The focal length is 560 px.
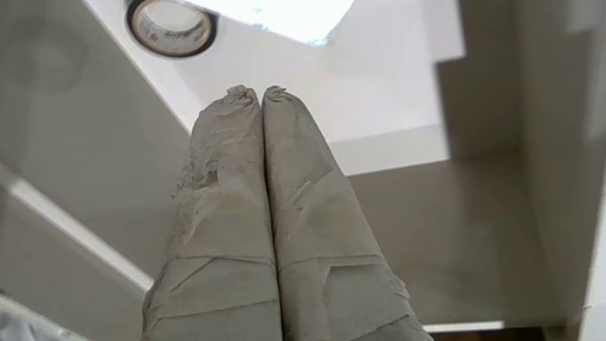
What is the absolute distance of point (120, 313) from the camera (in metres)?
0.367

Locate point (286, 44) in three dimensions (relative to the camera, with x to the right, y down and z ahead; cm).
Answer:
(-1.3, -8.6, 37.7)

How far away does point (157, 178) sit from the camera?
410 millimetres

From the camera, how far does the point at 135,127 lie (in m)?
0.387

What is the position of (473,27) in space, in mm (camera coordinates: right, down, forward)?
(105, -91, 365)

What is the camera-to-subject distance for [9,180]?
0.918ft

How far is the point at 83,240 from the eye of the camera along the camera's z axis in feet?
1.102

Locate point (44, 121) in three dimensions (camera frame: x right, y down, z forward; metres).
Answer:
(-0.152, -0.028, 0.305)

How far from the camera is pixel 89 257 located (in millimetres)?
342

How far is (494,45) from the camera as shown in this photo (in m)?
0.378

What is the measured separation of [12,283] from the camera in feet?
0.910

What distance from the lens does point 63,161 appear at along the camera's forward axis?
318 millimetres
